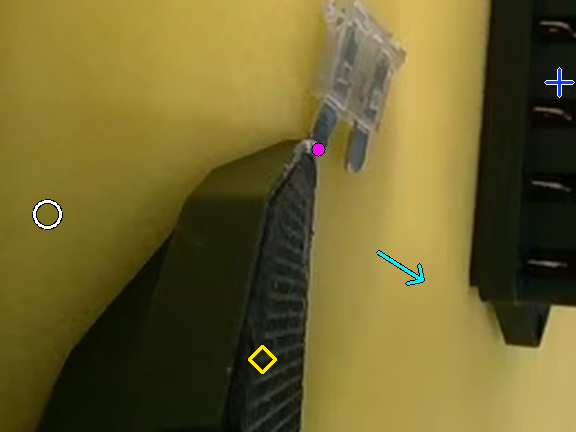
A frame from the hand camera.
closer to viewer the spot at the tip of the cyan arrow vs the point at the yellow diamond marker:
the point at the yellow diamond marker
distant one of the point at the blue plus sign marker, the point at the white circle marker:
the point at the blue plus sign marker
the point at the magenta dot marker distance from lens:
0.109 m
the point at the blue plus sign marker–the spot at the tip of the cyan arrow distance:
0.052 m
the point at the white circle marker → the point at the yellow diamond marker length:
0.020 m
